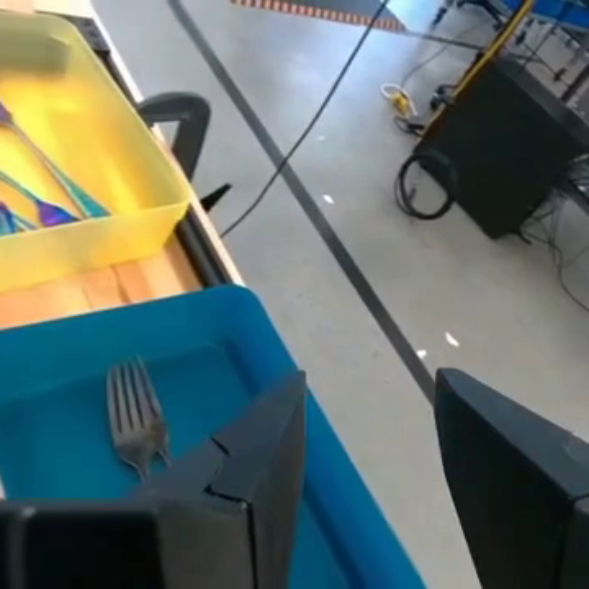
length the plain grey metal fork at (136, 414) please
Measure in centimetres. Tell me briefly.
It's about 7.3 cm long.

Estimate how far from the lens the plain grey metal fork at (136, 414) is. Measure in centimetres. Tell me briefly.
Estimated at 36.0 cm.

